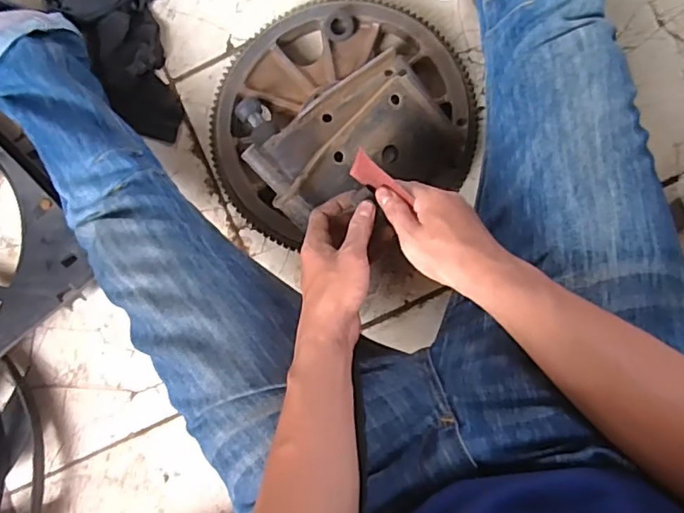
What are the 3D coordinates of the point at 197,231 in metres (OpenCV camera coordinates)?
(-0.139, -0.024, 0.534)

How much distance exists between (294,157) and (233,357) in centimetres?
27.0

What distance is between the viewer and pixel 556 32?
50.7cm

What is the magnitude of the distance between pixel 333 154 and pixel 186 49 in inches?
11.68

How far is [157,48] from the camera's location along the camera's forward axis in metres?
0.743

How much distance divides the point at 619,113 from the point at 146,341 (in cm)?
44.4

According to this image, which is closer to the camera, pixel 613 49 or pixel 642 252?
pixel 642 252

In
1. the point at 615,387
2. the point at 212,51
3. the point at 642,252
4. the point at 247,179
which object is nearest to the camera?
the point at 615,387

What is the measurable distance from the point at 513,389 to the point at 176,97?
57.2 centimetres

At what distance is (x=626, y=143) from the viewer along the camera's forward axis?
1.458 ft

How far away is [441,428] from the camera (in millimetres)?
397

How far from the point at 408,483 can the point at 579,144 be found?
0.978ft

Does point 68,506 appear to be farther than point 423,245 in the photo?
Yes

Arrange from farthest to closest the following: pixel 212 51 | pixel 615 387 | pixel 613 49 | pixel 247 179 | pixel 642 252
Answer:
1. pixel 212 51
2. pixel 247 179
3. pixel 613 49
4. pixel 642 252
5. pixel 615 387

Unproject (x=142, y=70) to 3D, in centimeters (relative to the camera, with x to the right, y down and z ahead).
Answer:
(-25.8, -24.1, 71.7)

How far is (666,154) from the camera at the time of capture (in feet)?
2.195

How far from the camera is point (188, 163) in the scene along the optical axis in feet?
2.419

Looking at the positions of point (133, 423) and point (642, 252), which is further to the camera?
point (133, 423)

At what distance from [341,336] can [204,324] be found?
4.73 inches

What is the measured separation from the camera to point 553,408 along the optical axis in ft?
1.303

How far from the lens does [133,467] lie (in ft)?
2.267

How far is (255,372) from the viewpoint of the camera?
0.454 metres

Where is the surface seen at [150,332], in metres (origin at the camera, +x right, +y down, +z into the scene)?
(-0.166, 0.066, 0.480)
